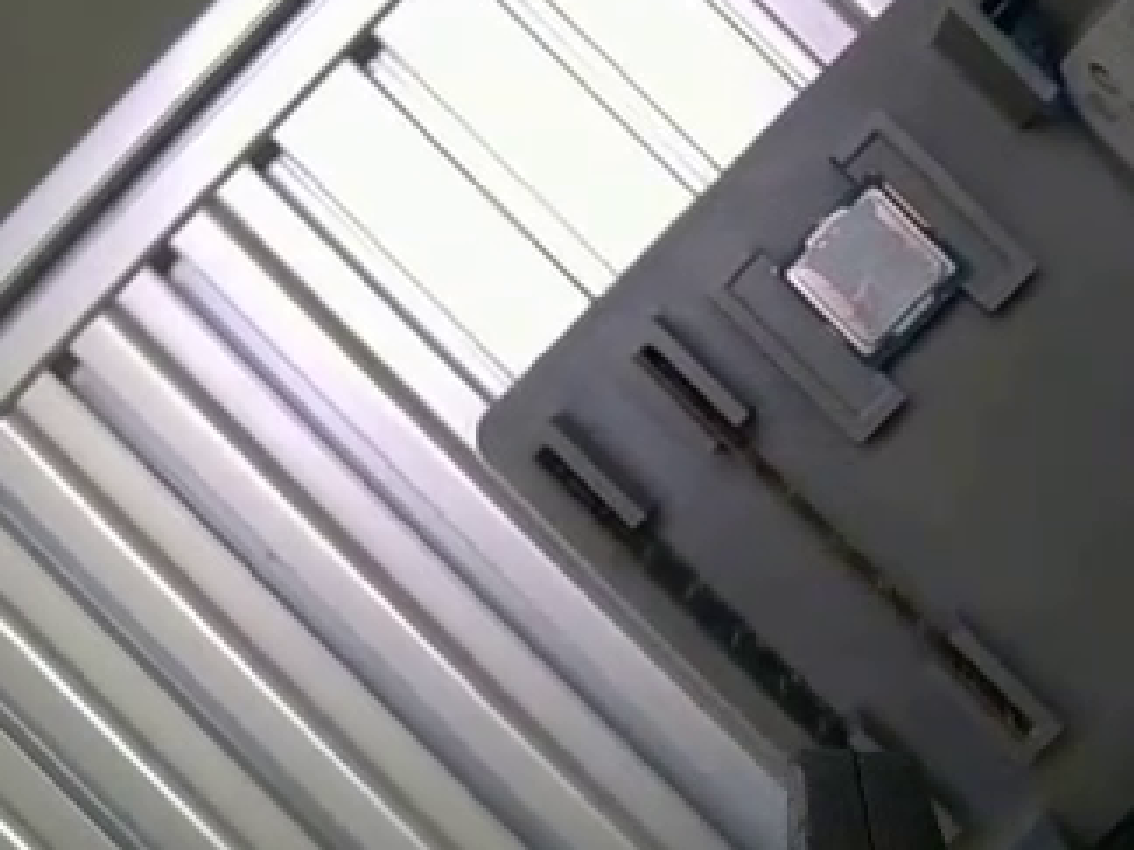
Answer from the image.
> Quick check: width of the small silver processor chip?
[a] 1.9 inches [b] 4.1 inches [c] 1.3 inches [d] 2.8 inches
c
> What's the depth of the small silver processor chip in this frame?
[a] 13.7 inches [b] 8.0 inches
a
